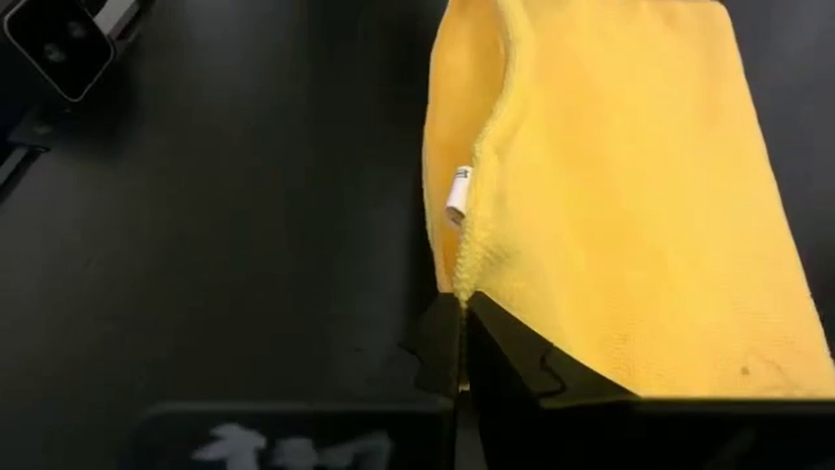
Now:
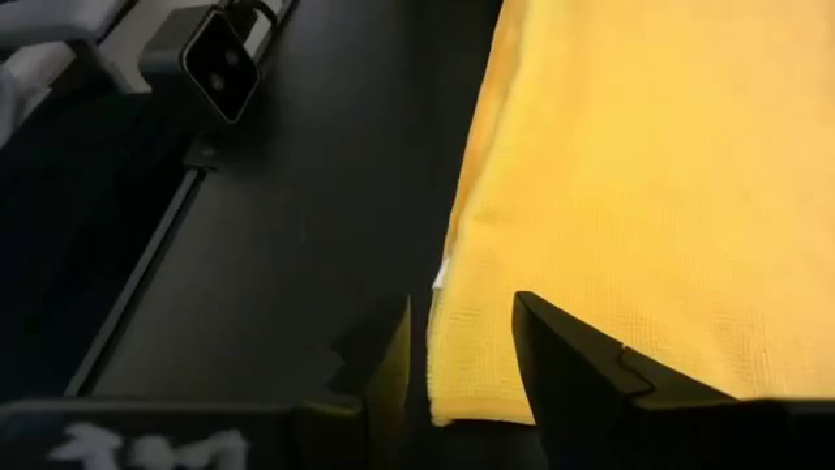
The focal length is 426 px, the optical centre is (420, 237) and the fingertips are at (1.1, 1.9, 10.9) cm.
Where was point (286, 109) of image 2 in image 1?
[147, 92]
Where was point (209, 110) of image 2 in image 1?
[43, 84]
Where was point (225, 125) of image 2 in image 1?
[64, 103]
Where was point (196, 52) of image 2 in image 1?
[23, 19]
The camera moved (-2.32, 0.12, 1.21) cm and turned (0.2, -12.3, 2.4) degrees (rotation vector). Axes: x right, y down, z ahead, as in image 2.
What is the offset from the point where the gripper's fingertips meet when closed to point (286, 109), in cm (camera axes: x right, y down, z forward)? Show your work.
Same point in image 1: (147, 92)
Lens distortion: small, but there's too little parallax to triangulate reliably
Depth by eye ~ 23.1 cm
Right of the camera = (x - centre x) * depth / focal length = (286 - 420) * 23.1 / 426 = -7.3 cm
Down from the camera = (y - centre y) * depth / focal length = (109 - 237) * 23.1 / 426 = -6.9 cm
Offset = (right, down, depth) - fingertips = (-7.3, -6.9, 23.1) - (1.1, 1.9, 10.9) = (-8.4, -8.8, 12.2) cm
Between the fingers? no
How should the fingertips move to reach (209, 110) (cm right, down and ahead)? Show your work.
Same point in image 1: (43, 84)
Lens distortion: small
Without the rotation = (43, 84) rotated by (-0.2, 12.3, -2.4) degrees = (177, 119)
Shift in x = 177 - 209 = -32 px
Pixels from centre = 177 - 420 = -243 px
Depth = (focal length * move right - pixels from centre * move ahead) / shift = (426 * (-2.32) - (-243) * 1.21) / (-32) = (-988.32 - (-294.03)) / (-32) = -694.29 / (-32) = 21.7 cm
Right of the camera ~ -10.9 cm
Down from the camera ~ -6.5 cm
Offset = (right, down, depth) - fingertips = (-10.9, -6.5, 21.7) - (1.1, 1.9, 10.9) = (-12.0, -8.4, 10.8) cm
Between the fingers? no
